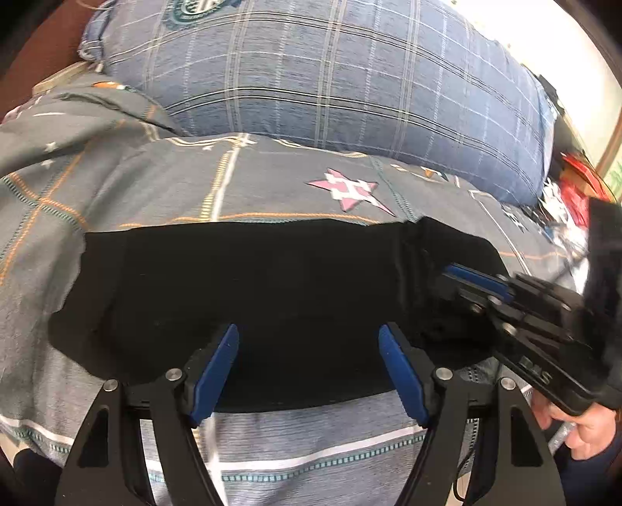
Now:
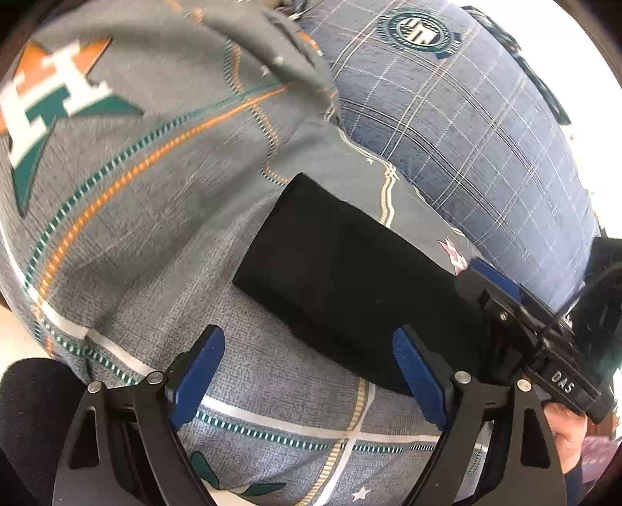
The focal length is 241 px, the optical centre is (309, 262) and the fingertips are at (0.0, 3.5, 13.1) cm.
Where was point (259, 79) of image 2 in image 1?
[47, 172]
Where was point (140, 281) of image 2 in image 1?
[35, 379]
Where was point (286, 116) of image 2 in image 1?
[87, 181]
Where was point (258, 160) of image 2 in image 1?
[65, 242]
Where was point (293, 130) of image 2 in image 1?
[99, 185]
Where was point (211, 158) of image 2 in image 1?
[23, 277]
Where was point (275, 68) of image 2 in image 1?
[55, 153]
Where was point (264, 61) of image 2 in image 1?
[42, 159]
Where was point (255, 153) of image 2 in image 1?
[57, 241]
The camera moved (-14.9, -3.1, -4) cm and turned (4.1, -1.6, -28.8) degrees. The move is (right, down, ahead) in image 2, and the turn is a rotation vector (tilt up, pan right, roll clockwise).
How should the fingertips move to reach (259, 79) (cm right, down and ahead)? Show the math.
Match in image 1: (47, 172)
Lens distortion: too large to triangulate
Estimated depth ≈ 18.0 cm
Right of the camera ≈ -4.8 cm
Down from the camera ≈ -17.8 cm
From the fingertips = (right, down, depth) - fingertips = (-4.8, -17.8, 18.0) - (0.0, 3.5, 13.1) = (-4.8, -21.3, 4.9) cm
Between the fingers? no
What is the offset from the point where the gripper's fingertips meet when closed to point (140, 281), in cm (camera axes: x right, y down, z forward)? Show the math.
Match in image 1: (35, 379)
Lens distortion: too large to triangulate
Estimated depth ≈ 11.9 cm
Right of the camera ≈ -10.2 cm
Down from the camera ≈ 1.2 cm
From the fingertips = (right, down, depth) - fingertips = (-10.2, 1.2, 11.9) - (0.0, 3.5, 13.1) = (-10.2, -2.3, -1.2) cm
Between the fingers? no
